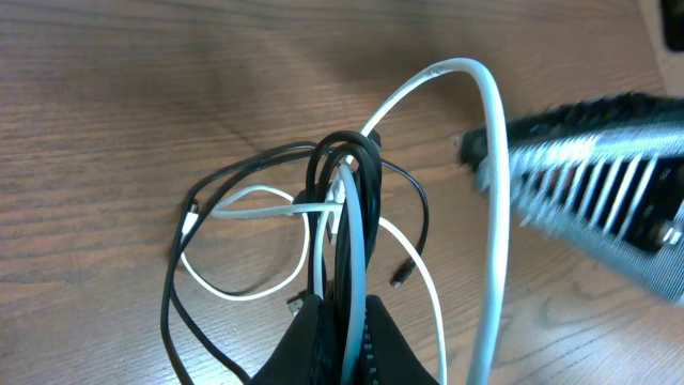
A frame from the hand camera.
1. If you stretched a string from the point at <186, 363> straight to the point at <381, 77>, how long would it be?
33.0 cm
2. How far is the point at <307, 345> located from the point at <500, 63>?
50.0 cm
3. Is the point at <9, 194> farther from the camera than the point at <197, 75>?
nope
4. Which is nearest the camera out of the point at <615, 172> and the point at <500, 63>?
the point at <615, 172>
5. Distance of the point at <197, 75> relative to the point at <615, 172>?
30.7 cm
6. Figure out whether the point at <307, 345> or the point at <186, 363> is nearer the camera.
the point at <307, 345>
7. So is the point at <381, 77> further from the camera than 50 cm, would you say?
nope
